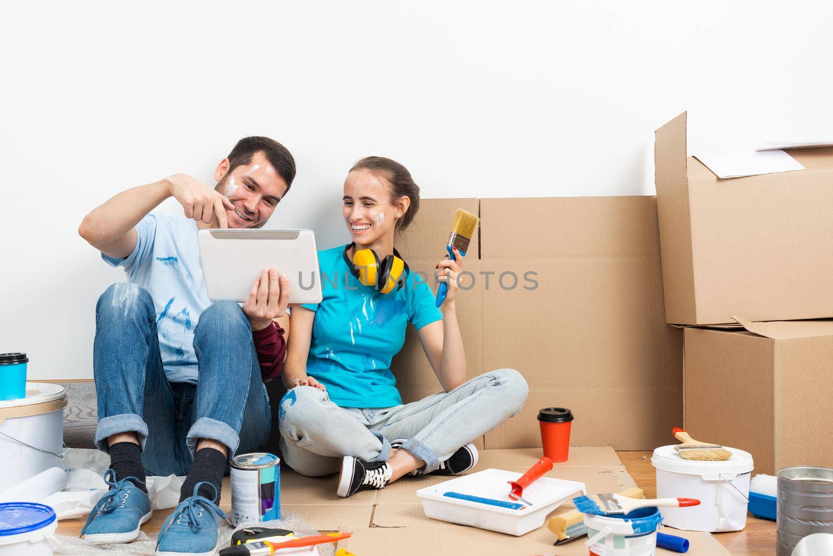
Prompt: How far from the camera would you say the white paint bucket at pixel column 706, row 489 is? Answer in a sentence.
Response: Seen from the camera, the white paint bucket at pixel column 706, row 489 lies at a depth of 6.5 feet.

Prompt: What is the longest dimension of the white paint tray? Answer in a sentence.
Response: Physically, the white paint tray is about 1.1 feet in length.

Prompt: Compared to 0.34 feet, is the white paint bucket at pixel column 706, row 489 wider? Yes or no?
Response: Yes

